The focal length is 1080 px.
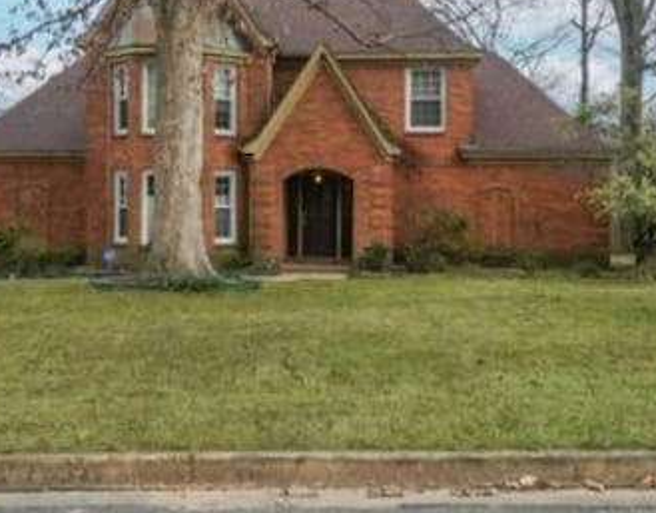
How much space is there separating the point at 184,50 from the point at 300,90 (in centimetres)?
820

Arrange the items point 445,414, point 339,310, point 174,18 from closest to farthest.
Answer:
point 445,414
point 339,310
point 174,18

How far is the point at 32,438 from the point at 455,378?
3.44 metres

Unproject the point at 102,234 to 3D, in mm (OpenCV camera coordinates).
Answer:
(-5476, -535, 25998)

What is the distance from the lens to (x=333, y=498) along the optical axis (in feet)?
19.8

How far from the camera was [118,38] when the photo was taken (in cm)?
2525

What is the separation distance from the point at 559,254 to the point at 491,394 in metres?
18.3

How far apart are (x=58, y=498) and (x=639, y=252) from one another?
2051 centimetres

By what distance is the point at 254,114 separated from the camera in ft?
85.2

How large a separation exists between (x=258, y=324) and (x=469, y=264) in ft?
42.7

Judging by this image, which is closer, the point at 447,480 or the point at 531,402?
the point at 447,480

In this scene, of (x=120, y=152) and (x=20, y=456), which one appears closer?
(x=20, y=456)

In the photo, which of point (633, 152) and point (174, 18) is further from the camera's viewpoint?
point (633, 152)

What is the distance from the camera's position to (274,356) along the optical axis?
969 cm

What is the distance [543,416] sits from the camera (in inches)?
286

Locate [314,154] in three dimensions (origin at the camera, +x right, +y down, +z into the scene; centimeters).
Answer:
(-33, -239, 2512)

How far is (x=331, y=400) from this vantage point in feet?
25.6

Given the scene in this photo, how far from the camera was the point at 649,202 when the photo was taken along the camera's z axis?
2261 cm

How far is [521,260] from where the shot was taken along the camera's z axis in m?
25.0

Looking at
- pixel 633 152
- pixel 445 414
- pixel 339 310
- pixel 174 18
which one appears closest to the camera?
pixel 445 414

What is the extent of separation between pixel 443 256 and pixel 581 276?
3.07 m

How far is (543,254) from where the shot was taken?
84.3 feet

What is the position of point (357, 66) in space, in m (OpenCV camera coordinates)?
(0.74, -4.71, 26.52)
